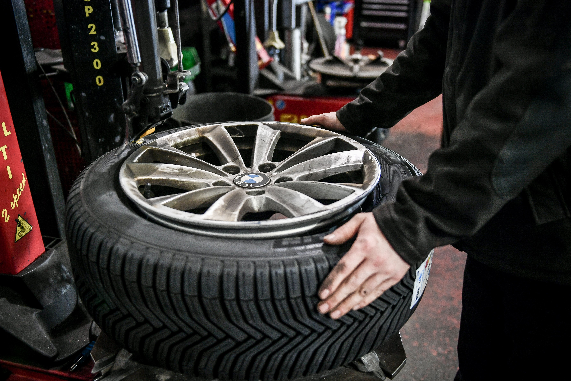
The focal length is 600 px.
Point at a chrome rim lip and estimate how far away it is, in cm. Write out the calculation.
Location: (247, 227)
Edges: (126, 192), (377, 181)
Size in the image = sqrt((377 - 126)^2 + (192 - 181)^2) = 251 px
Physical size ≈ 41.2 cm
Depth = focal length * physical size / size in the image = 600 * 41.2 / 251 = 98.5 cm
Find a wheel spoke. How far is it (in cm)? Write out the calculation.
Location: (172, 175)
Edges: (127, 167), (229, 181)
Size in the image = sqrt((229 - 127)^2 + (181 - 167)^2) = 103 px
Physical size ≈ 20.0 cm
Depth = focal length * physical size / size in the image = 600 * 20.0 / 103 = 116.5 cm
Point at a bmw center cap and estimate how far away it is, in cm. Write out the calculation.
Location: (251, 180)
Edges: (234, 180), (269, 179)
Size in the image = sqrt((269 - 234)^2 + (180 - 179)^2) = 35 px
Physical size ≈ 6.9 cm
Depth = focal length * physical size / size in the image = 600 * 6.9 / 35 = 118.3 cm
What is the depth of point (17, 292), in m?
1.25
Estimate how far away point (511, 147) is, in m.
0.80
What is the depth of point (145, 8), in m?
1.18
